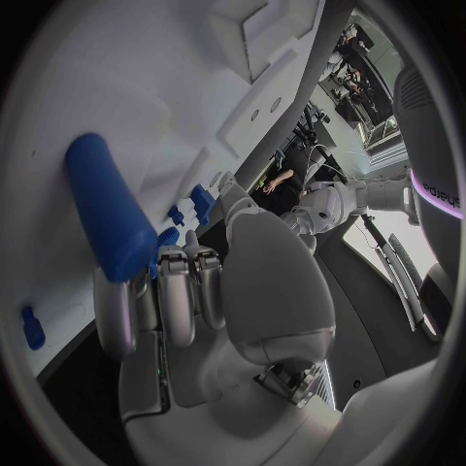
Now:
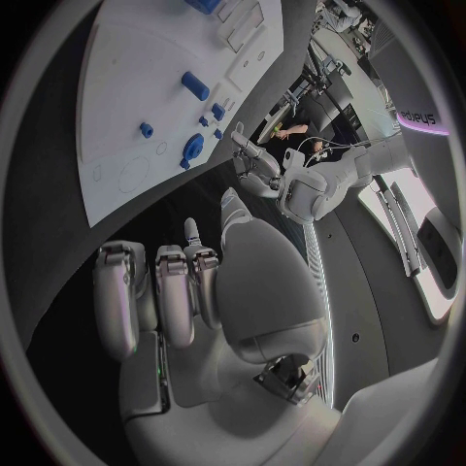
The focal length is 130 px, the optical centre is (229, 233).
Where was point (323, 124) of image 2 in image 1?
[310, 173]
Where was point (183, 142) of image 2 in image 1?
hidden
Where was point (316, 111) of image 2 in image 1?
[301, 162]
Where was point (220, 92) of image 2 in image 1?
[207, 166]
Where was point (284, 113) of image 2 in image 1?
[270, 166]
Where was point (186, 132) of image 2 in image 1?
hidden
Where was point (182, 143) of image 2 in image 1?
hidden
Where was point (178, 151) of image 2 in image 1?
hidden
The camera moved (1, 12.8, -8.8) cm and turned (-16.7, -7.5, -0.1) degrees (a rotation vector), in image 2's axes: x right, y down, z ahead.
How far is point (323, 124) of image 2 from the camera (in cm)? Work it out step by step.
In image 1: (310, 173)
Lens distortion: too large to triangulate
Estimated depth ≈ 108.4 cm
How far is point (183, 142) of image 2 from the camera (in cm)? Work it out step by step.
In image 1: hidden, so can't triangulate
Estimated depth ≈ 23.9 cm
